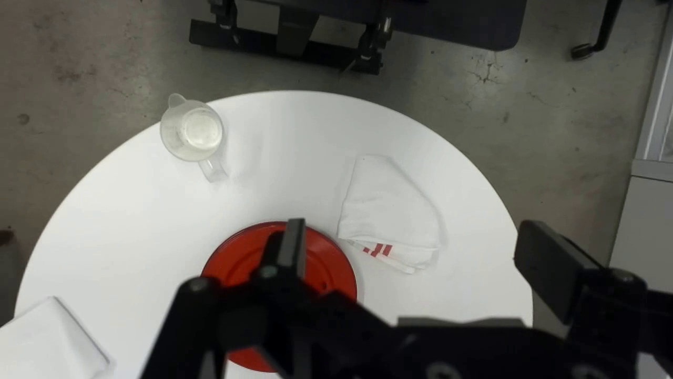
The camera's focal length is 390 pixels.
Q1. Determine whether the white cloth at (389, 221) is narrower than 7.8 cm.
A: Yes B: No
A1. B

Q2. i need the depth for the red plate
A: 61.2 cm B: 115.5 cm
A2. A

